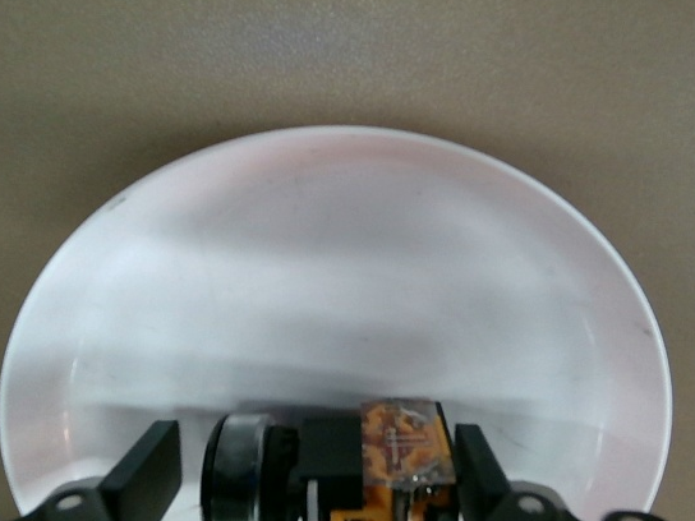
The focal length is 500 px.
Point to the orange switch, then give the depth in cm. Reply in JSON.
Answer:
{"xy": [351, 474], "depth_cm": 12.3}

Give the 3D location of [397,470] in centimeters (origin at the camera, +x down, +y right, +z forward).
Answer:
(5.4, 1.3, 12.7)

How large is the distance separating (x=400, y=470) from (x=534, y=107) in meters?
0.101

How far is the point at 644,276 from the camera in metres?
0.145

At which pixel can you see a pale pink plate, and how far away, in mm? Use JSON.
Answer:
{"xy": [326, 271], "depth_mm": 139}

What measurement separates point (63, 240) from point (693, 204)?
179mm

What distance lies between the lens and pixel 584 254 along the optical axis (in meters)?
0.127

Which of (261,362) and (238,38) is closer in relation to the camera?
(238,38)

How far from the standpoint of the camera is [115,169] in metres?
0.134

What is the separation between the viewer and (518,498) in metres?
0.108

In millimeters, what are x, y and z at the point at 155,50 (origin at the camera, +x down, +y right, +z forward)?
(-53, -49, 125)

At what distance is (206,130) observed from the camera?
131mm

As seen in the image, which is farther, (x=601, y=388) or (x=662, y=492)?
(x=662, y=492)

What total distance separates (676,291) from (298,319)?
0.114 m

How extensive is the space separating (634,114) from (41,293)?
0.525 feet

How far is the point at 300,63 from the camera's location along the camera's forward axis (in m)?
0.126

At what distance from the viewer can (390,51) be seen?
12.6 cm

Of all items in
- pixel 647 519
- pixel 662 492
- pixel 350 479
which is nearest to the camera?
pixel 647 519

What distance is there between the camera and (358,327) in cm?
14.5
